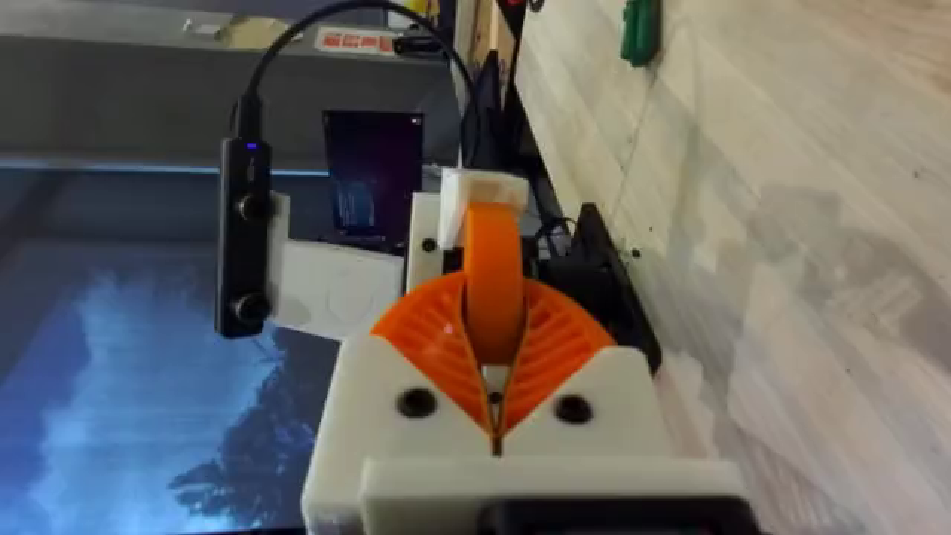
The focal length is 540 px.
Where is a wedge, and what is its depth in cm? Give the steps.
Pixel: (494, 283)
Opposite edges: (465, 283), (525, 283)
Apparent size = 525 - 465 = 60 px
Real size ~ 2.0 cm
Depth = focal length * real size / apparent size = 540 * 2.0 / 60 = 18.0 cm
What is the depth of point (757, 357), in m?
0.308
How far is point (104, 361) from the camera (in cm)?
274.2
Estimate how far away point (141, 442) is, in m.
2.541
